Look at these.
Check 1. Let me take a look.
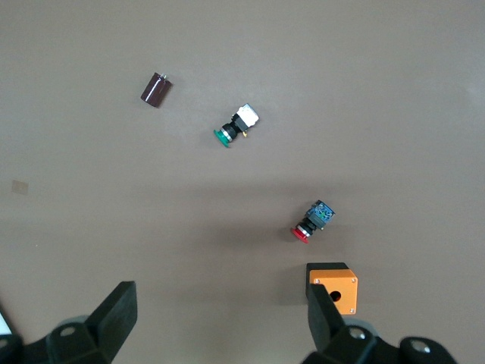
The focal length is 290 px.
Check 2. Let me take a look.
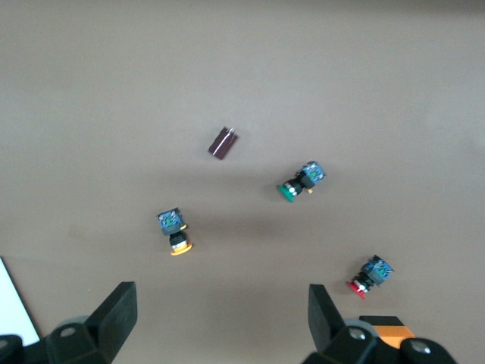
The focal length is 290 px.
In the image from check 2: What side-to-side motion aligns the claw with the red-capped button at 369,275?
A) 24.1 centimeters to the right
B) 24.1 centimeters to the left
A
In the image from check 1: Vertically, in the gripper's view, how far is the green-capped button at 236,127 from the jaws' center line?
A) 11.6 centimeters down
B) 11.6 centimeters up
B
